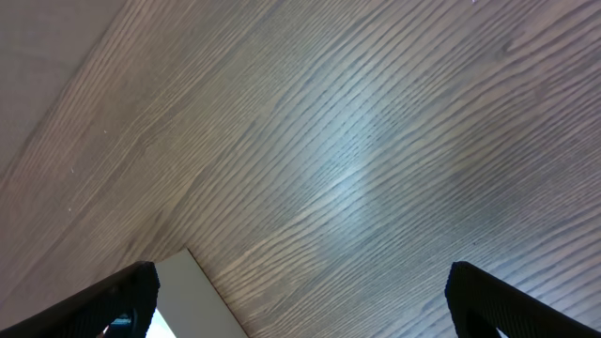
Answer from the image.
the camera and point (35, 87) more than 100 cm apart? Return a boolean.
false
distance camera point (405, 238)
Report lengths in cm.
33.3
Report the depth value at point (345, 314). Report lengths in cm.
36.1
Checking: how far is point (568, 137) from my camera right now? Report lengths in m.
0.280
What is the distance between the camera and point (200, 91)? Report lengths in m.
0.397
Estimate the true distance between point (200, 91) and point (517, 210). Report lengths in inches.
15.2
